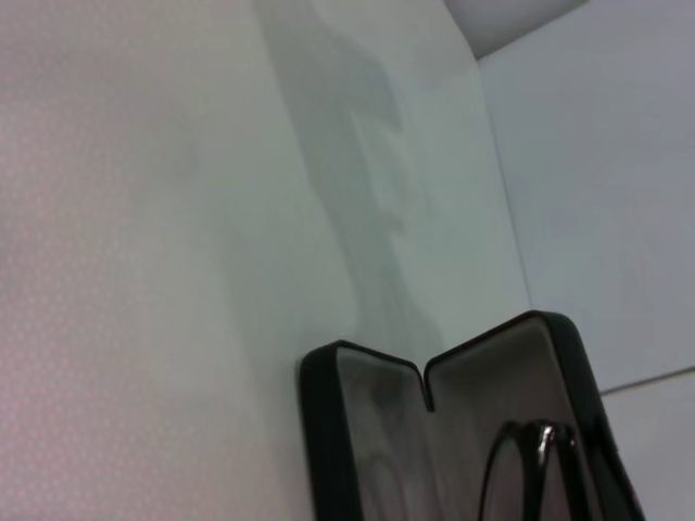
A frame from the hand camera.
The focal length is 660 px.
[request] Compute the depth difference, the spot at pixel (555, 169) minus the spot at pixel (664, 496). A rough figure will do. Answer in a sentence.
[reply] The depth gap between the spot at pixel (664, 496) and the farther spot at pixel (555, 169) is 9 centimetres.
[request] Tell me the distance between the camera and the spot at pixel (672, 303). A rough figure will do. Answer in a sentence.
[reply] The camera depth at the spot at pixel (672, 303) is 46 centimetres.
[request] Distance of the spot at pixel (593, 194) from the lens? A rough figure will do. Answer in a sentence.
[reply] Relative to the camera, the spot at pixel (593, 194) sits at a depth of 51 centimetres.
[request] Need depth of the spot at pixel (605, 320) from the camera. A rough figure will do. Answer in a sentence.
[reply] The camera is separated from the spot at pixel (605, 320) by 47 centimetres.
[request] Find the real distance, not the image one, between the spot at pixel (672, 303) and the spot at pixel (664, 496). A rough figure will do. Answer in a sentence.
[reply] Measured point to point, the spot at pixel (672, 303) and the spot at pixel (664, 496) are 13 centimetres apart.
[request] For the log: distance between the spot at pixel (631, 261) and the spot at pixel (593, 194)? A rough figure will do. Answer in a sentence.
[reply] Going straight from the spot at pixel (631, 261) to the spot at pixel (593, 194) covers 6 centimetres.
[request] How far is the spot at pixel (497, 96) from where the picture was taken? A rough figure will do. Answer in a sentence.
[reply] The distance from the camera to the spot at pixel (497, 96) is 59 centimetres.
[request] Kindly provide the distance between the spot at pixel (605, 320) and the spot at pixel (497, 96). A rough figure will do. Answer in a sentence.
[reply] From the spot at pixel (605, 320) to the spot at pixel (497, 96) it is 23 centimetres.
